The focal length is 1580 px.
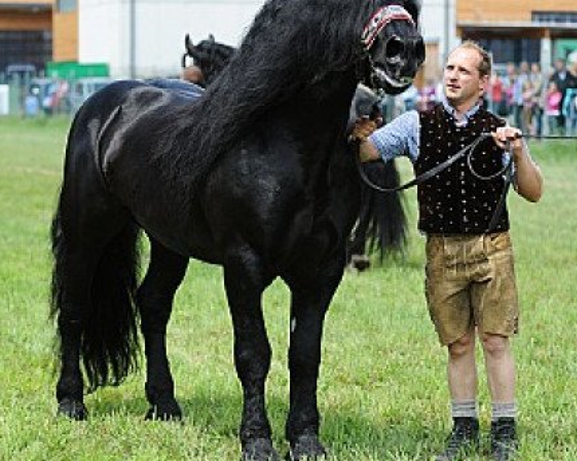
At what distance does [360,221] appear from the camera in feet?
40.9

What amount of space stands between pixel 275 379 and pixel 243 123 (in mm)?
2626

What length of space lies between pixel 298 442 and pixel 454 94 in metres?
1.66

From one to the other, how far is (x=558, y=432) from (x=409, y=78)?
2010 mm

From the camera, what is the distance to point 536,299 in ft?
38.8

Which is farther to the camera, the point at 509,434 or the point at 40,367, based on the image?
the point at 40,367

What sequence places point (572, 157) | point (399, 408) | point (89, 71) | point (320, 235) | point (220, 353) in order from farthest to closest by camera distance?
point (89, 71) → point (572, 157) → point (220, 353) → point (399, 408) → point (320, 235)

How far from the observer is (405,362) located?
9.19 meters

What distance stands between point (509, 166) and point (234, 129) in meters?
1.17

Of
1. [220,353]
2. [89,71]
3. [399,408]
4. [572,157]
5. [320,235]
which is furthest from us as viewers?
[89,71]

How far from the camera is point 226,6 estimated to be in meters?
67.4

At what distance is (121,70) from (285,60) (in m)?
60.1

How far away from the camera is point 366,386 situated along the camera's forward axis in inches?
339

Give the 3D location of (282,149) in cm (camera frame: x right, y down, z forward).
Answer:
(-3, -34, 661)

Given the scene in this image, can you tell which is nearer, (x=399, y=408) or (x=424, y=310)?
(x=399, y=408)

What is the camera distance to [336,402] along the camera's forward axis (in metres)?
8.13

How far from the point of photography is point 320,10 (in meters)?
6.38

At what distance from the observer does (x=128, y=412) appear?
8.15 m

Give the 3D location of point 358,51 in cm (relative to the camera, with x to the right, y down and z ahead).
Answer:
(28, -71, 623)

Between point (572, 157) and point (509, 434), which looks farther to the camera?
point (572, 157)

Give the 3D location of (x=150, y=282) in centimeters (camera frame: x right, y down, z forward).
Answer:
(-72, 27, 825)

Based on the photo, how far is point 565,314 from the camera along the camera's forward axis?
35.9 feet

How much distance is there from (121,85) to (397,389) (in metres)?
2.18
